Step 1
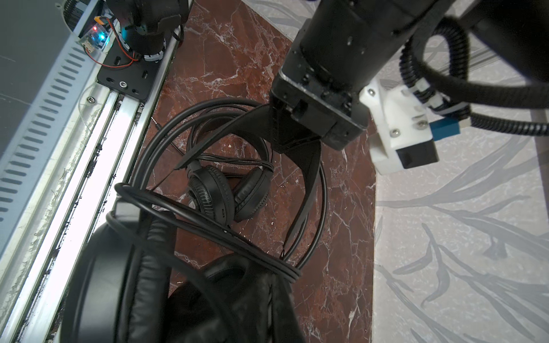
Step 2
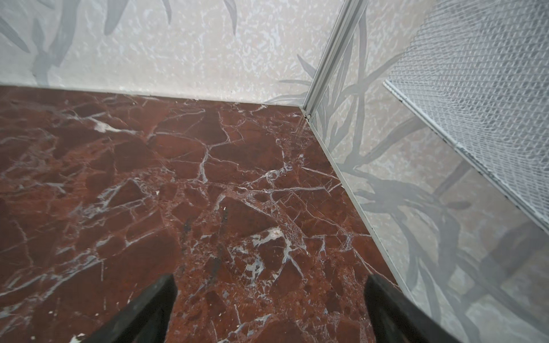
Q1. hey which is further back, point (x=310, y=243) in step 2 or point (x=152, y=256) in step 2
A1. Point (x=310, y=243) in step 2.

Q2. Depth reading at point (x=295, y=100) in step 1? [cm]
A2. Around 12.0cm.

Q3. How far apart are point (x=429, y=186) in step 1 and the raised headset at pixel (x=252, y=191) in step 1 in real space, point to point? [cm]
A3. Around 59.8cm, point to point.

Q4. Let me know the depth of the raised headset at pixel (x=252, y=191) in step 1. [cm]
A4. The depth is 32.2cm.

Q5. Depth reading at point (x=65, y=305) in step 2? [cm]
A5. 19.6cm from the camera.

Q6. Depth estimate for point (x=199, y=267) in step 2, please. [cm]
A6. It's about 24.7cm away.

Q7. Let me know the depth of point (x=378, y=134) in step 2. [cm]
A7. Maybe 39.7cm.

